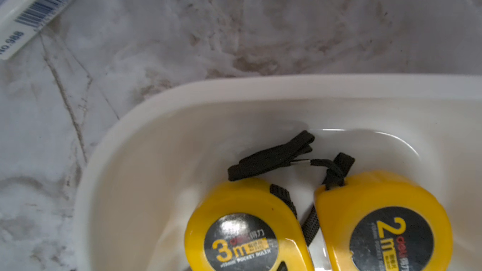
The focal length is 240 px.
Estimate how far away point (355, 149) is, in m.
0.127
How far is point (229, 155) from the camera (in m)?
0.133
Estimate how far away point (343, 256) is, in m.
0.110
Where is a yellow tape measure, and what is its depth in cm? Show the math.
Location: (385, 227)
Edge pixels: (328, 251), (448, 219)
Apparent size = √((448 - 328)² + (251 - 219)²) = 124 px
Physical size ≈ 5.3 cm
Distance from the camera = focal length × physical size / apparent size = 240 × 5.3 / 124 = 10.3 cm
